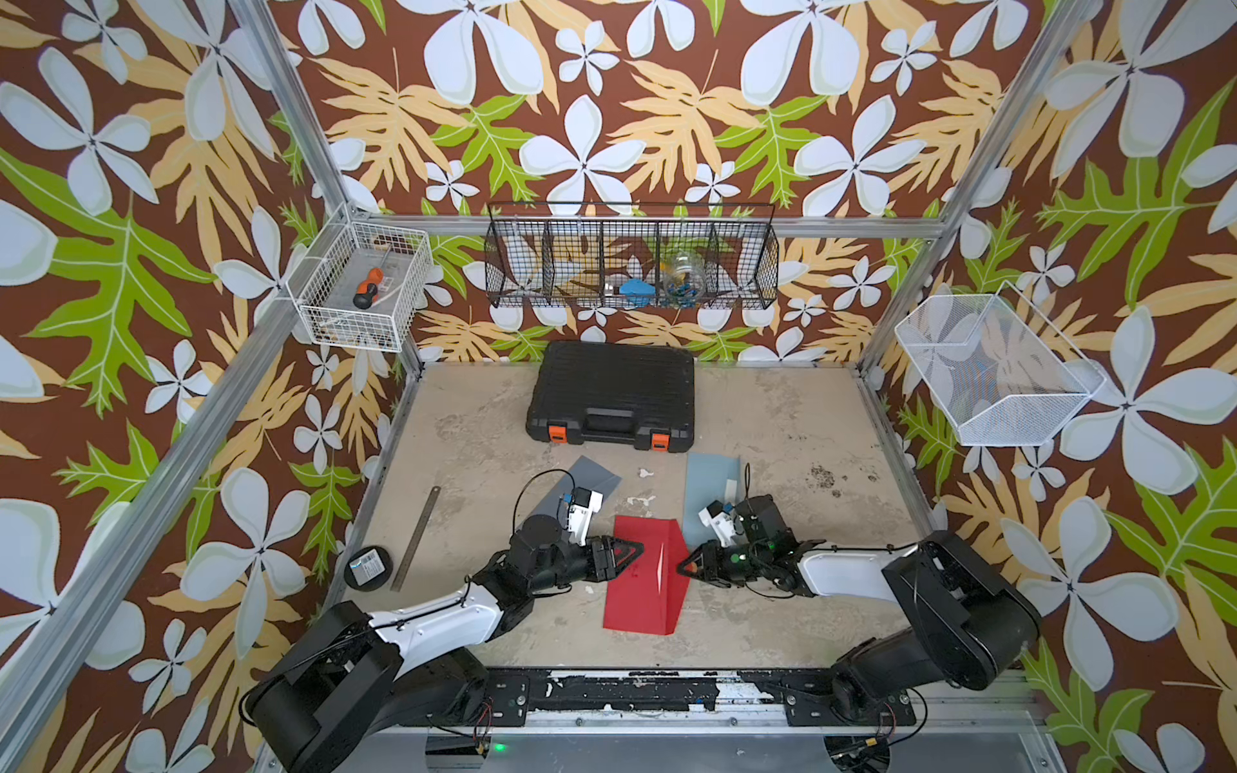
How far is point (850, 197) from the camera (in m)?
0.927
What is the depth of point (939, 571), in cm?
51.8
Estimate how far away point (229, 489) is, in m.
0.658
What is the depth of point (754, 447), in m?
1.076
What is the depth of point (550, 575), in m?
0.701
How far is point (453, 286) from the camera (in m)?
1.085
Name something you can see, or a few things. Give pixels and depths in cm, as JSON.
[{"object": "grey envelope", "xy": [587, 475], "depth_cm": 103.2}, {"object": "white mesh basket", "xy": [999, 371], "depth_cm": 82.8}, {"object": "black round tape measure", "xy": [368, 567], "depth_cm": 87.5}, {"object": "blue object in basket", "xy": [638, 291], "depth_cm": 96.5}, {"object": "orange black screwdriver", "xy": [366, 292], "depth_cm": 81.2}, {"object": "white wire basket", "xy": [361, 285], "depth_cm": 81.9}]
